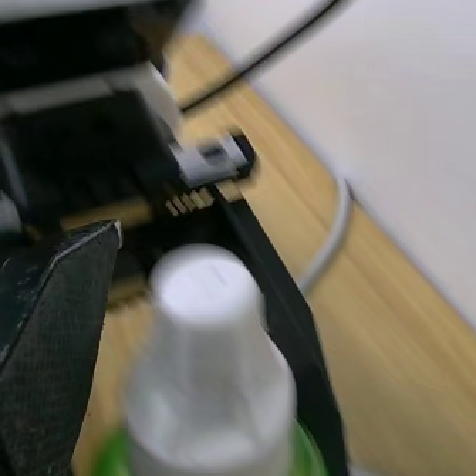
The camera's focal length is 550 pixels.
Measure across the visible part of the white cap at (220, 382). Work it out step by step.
True size ≈ 2.7 cm
Edges: (131, 382), (293, 382)
Apparent size = 293 − 131 = 162 px
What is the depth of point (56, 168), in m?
0.123
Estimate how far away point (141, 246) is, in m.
0.147
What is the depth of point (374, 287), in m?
0.358
